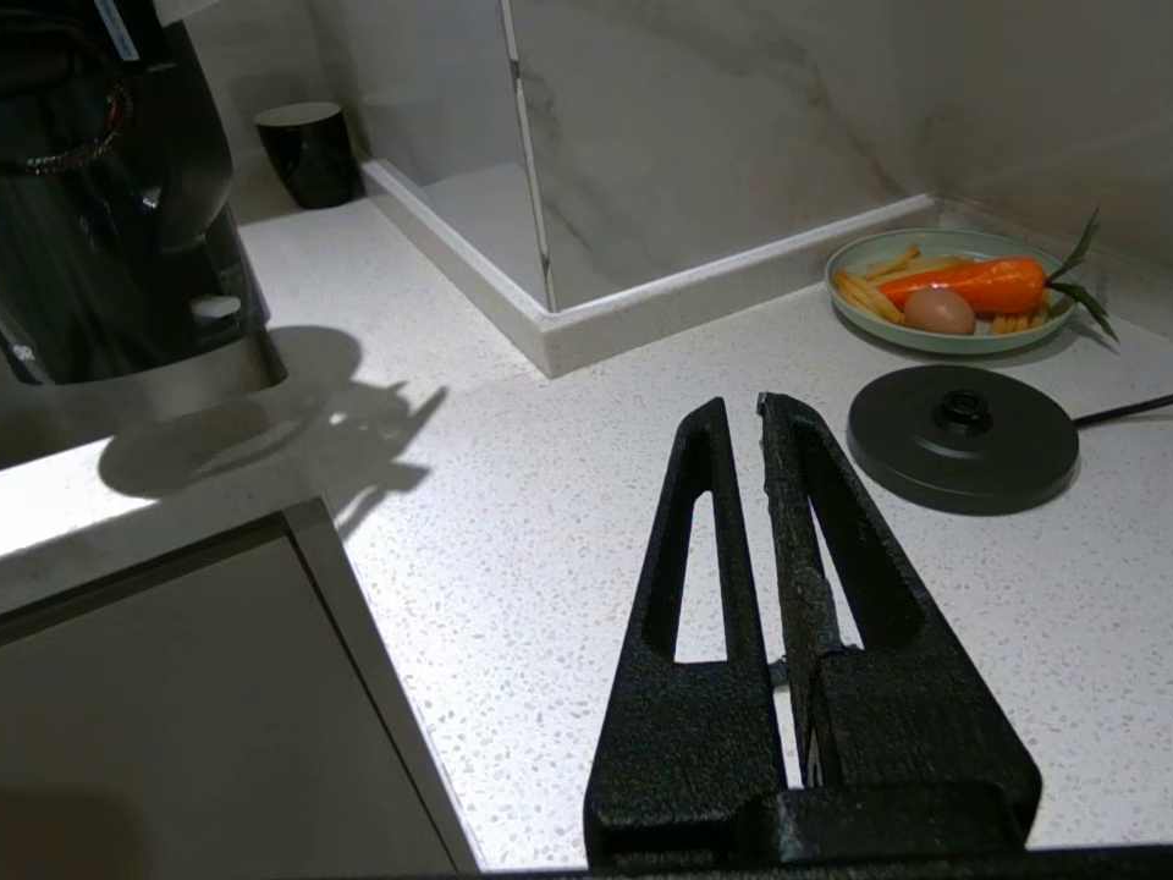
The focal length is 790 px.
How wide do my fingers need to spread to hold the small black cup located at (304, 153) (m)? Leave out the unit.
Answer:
0.087
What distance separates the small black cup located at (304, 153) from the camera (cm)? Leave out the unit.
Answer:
85.7
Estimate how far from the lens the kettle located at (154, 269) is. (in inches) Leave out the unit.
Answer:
17.7
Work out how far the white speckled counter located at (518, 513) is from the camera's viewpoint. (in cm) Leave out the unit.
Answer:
47.7
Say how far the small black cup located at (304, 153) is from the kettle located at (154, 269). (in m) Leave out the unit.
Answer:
0.475
